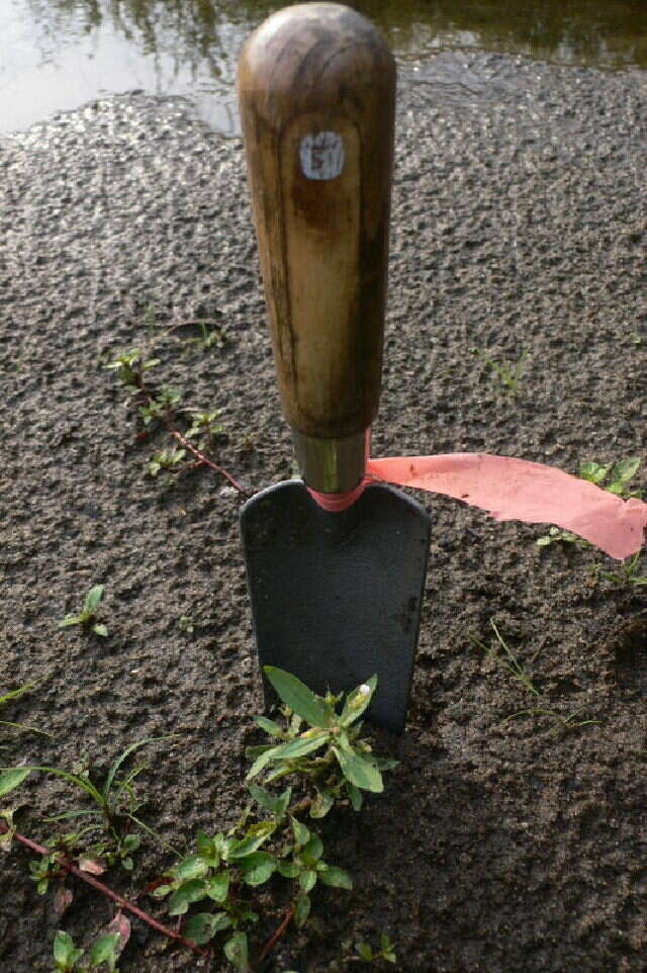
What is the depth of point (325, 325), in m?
0.319
